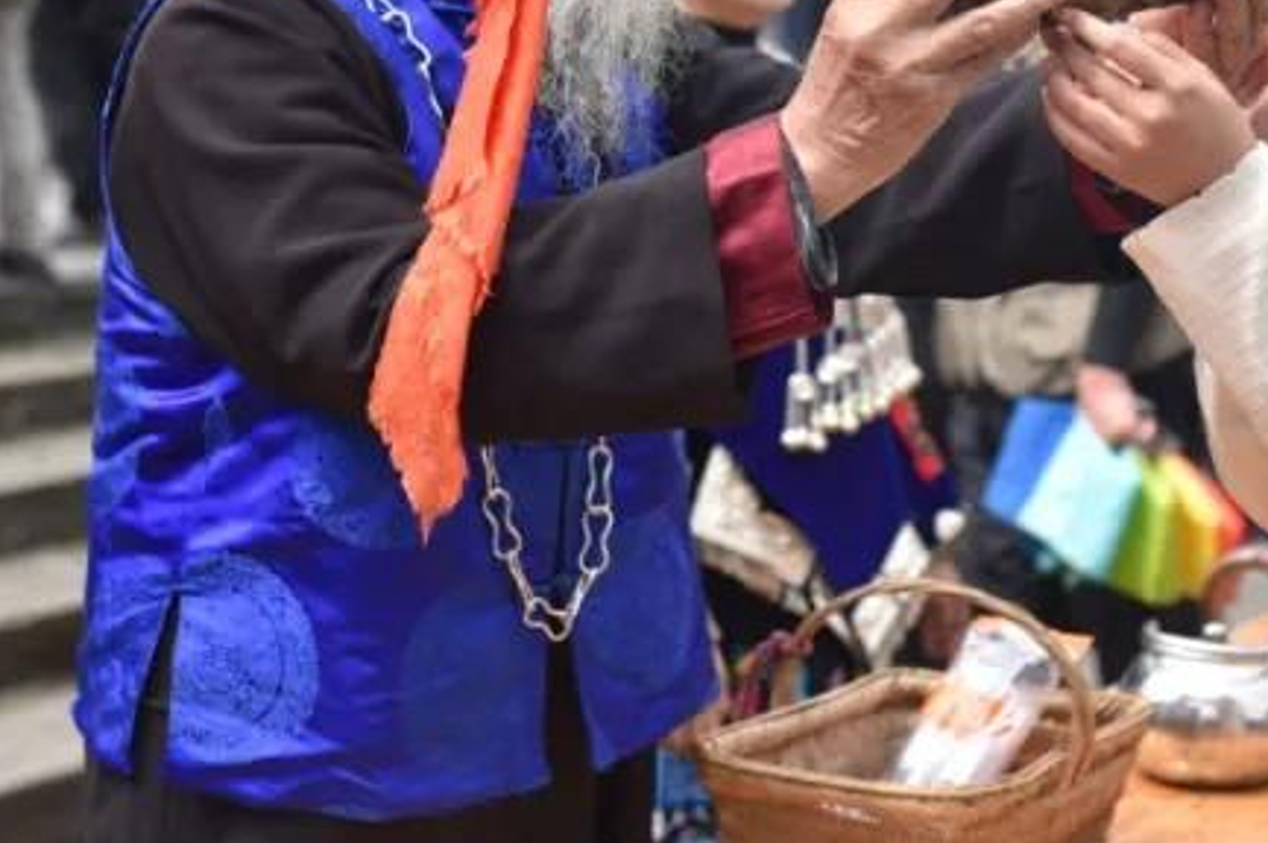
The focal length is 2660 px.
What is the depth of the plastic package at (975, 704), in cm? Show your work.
Edges: (1025, 629), (932, 791)
Physical span ≈ 19.6 cm
Span in pixels = √((1025 − 932)² + (791 − 629)²) = 187 px
Depth = focal length × physical span ÷ span in pixels = 2660 × 19.6 ÷ 187 = 278.8 cm
